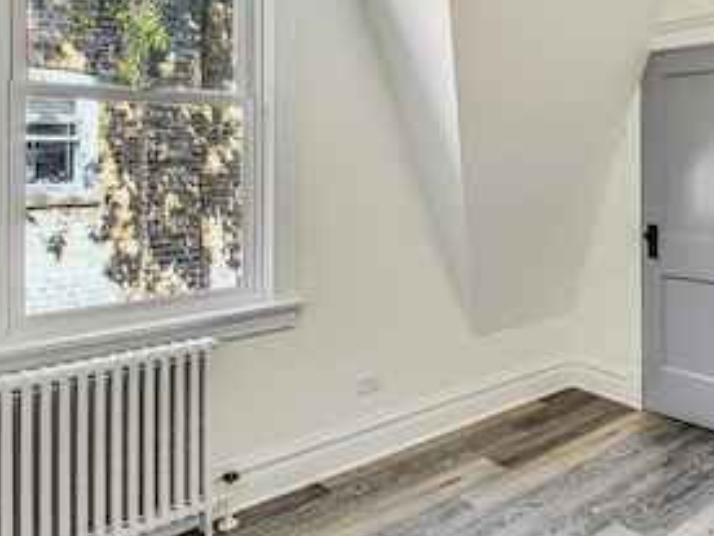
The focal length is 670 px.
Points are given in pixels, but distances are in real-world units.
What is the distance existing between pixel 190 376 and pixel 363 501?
0.82 metres

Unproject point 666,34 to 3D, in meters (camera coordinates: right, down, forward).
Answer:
(1.48, -1.12, 2.87)

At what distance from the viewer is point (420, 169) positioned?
9.90ft

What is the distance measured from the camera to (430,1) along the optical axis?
2359 mm

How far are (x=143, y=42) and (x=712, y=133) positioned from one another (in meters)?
2.36

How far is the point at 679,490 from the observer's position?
2.56 m

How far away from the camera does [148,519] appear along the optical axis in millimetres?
2589

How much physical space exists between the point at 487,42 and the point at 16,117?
1.53 m

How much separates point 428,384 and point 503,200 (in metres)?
0.94

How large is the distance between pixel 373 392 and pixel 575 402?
1155 millimetres

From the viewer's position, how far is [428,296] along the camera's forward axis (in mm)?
3227

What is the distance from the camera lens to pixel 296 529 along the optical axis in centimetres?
270

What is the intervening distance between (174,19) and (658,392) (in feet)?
8.94

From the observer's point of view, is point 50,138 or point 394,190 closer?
point 50,138

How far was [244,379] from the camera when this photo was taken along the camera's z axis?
283 centimetres

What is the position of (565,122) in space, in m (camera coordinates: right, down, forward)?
(0.96, -0.67, 2.94)

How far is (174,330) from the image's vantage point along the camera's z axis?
2627 millimetres

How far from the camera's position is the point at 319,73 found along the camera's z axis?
2745 millimetres

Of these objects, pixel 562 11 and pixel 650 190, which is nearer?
pixel 562 11

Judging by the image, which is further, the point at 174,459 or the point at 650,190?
the point at 650,190

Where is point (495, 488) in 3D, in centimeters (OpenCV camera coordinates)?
(58, 86, 279)
